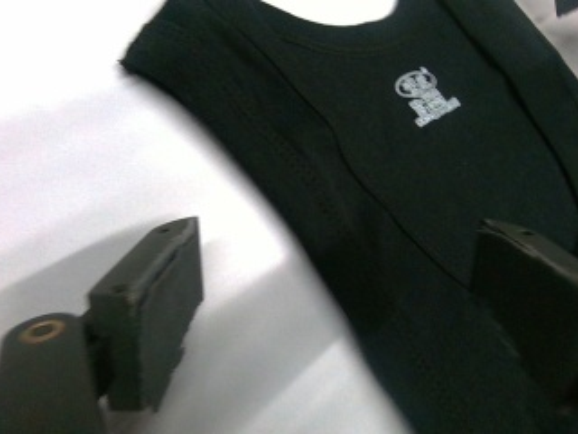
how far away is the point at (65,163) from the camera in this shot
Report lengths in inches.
It's about 4.3 in away.
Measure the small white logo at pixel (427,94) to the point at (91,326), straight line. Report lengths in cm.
They're about 15.3 cm apart.
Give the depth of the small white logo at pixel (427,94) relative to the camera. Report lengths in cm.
16.5 cm from the camera.
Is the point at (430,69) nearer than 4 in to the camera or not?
No
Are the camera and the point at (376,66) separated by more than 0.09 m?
Yes
